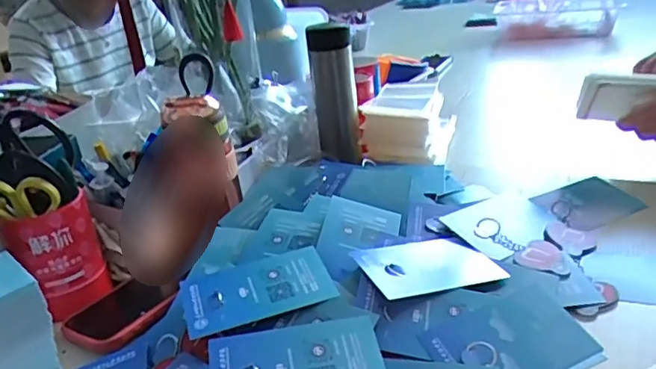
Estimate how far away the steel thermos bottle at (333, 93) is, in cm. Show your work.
Edge pixels: (326, 22), (341, 161)
True span ~ 22.0 cm
Span in the image = sqrt((341 - 326)**2 + (161 - 22)**2) = 140 px
Focal length ~ 560 px
Depth = focal length * true span / span in the image = 560 * 22.0 / 140 = 88.0 cm
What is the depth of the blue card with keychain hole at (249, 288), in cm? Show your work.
Edge pixels: (183, 311), (326, 269)
True span ~ 14.0 cm
Span in the image = sqrt((326 - 183)**2 + (311 - 269)**2) = 149 px
Depth = focal length * true span / span in the image = 560 * 14.0 / 149 = 52.6 cm
